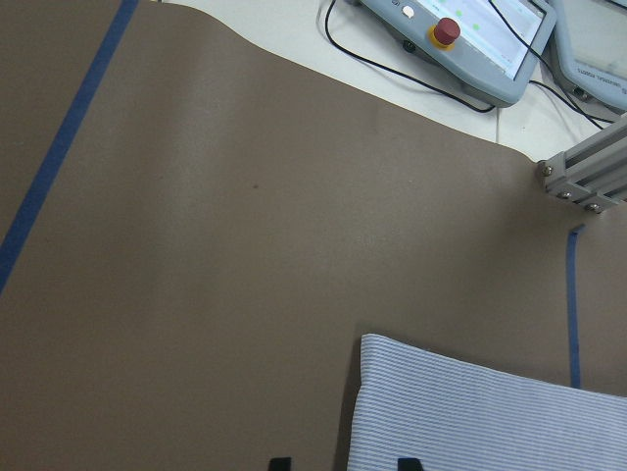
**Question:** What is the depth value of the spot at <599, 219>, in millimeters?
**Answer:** 423mm.

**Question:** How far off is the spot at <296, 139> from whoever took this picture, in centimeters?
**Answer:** 33.5cm.

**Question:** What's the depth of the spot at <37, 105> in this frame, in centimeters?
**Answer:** 27.7cm.

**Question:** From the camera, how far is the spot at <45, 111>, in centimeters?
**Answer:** 27.8cm.

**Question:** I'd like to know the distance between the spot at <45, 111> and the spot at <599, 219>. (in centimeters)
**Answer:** 45.7cm.

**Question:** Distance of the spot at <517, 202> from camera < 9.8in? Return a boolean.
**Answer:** False

